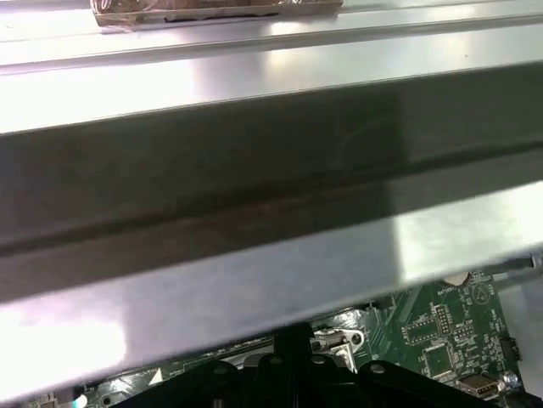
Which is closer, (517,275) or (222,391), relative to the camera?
(222,391)

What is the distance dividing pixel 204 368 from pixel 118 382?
3.26 inches

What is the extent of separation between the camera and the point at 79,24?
0.210m

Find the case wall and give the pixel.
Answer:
[255, 171]

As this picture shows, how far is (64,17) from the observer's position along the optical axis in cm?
20.9

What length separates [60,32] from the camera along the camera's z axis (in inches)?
8.20

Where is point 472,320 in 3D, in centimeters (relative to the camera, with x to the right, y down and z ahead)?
(12.0, 6.7, 19.9)

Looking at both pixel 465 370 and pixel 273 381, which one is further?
pixel 465 370

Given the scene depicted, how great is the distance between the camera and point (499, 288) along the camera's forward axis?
223mm

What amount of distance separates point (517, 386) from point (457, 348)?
4.4 centimetres

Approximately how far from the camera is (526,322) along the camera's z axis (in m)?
0.222

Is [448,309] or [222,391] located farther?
[448,309]

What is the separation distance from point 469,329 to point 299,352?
5.30 inches

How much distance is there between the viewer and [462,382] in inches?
7.47

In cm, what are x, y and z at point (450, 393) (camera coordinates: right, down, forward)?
(5.0, 5.2, 9.3)

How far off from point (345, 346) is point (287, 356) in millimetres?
75

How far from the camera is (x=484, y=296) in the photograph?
20.2cm

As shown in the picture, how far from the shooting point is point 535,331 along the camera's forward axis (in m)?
0.222
